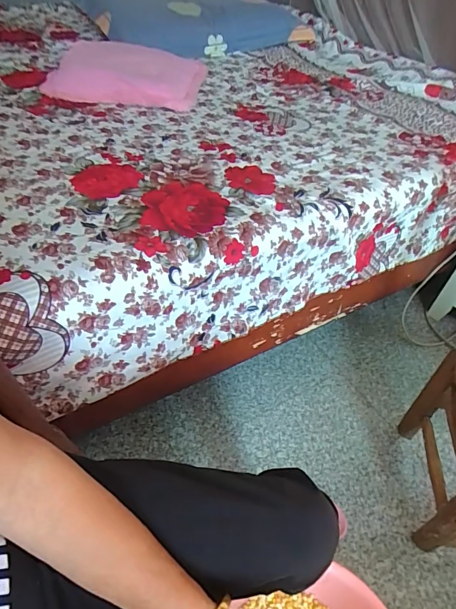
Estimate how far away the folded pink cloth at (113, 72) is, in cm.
106.0
